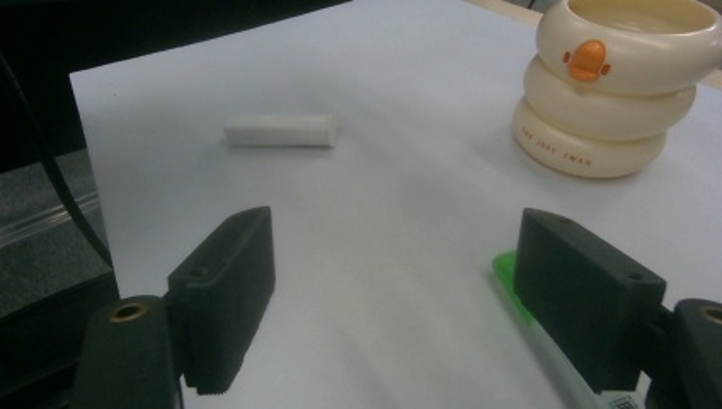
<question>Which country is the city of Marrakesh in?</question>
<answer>Morocco.</answer>
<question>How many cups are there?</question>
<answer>Just one.</answer>
<question>What depth does the camera see the cup at column 607, row 94 at? Tell me briefly.</question>
<answer>Looks like 220 millimeters.</answer>
<question>How far away from the viewer does the surface at column 533, row 285 sit? Tell me briefly.</question>
<answer>93 millimeters or so.</answer>
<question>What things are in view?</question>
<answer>A cream ringed cup, a small white cylinder, a long pale object with a green end, a white table and dark gripper fingers.</answer>
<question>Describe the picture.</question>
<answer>Two dark gripper fingers reach over a white tabletop that holds a small white cylinder, a cream cup with an orange beak, and a long pale item with a green end.</answer>
